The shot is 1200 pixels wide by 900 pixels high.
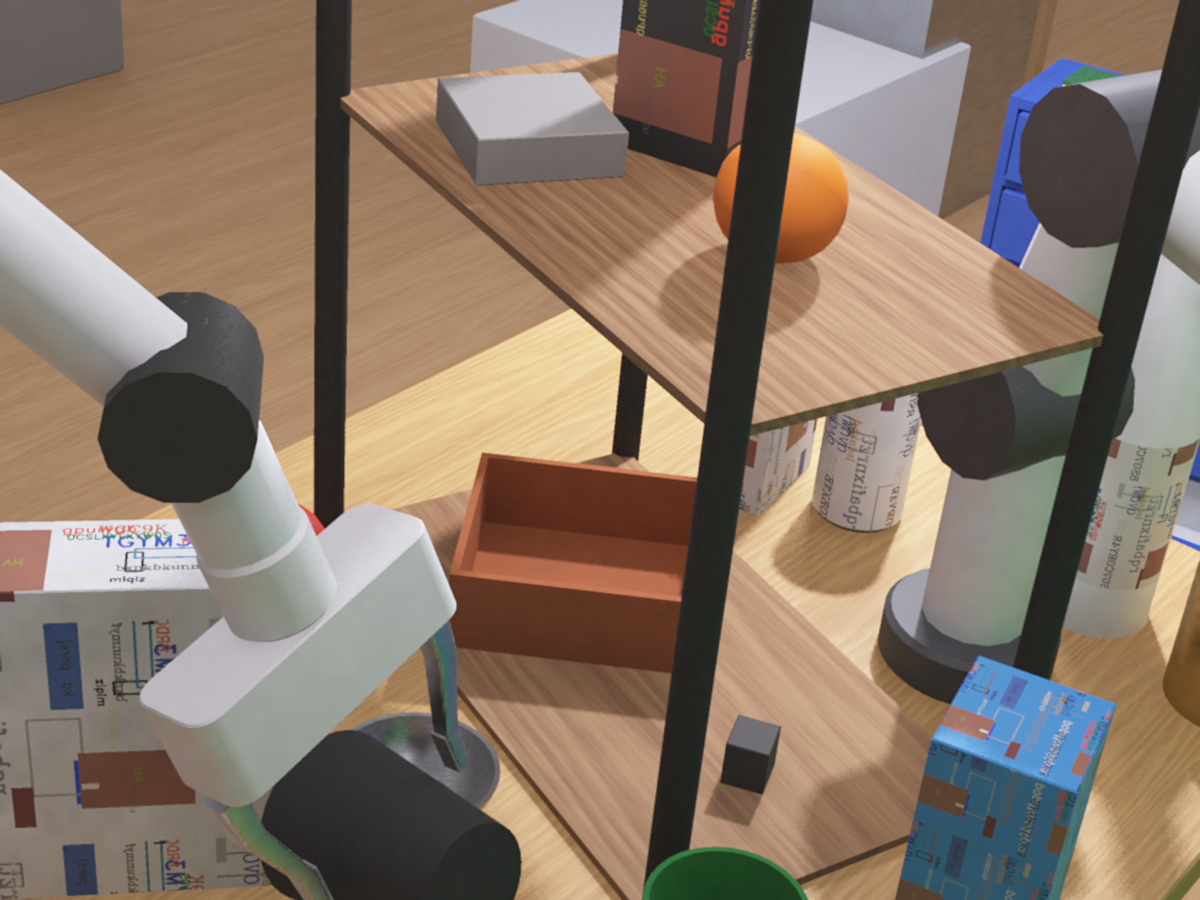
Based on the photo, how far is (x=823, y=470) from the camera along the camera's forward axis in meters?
1.359

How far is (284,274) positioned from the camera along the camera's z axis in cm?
293.2

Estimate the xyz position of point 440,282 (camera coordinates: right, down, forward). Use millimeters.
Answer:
(-245, -257, 2952)

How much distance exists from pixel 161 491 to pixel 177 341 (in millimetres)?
58

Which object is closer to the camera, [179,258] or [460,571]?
[460,571]

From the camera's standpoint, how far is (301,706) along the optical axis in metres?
0.797

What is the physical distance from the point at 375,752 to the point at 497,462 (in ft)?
1.357

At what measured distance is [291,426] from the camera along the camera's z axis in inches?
100.96

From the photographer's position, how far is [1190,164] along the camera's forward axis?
0.986 m

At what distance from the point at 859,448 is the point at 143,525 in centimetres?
55.1

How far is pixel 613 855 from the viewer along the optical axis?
1.062 metres

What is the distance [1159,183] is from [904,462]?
45.4 centimetres

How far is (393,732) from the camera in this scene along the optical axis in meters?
1.109

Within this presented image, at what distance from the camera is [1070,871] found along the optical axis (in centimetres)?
109.0

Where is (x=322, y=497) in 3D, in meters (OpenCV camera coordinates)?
(-0.186, 0.032, 1.285)

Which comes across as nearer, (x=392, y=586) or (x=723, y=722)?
(x=392, y=586)

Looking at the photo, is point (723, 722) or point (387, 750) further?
point (723, 722)
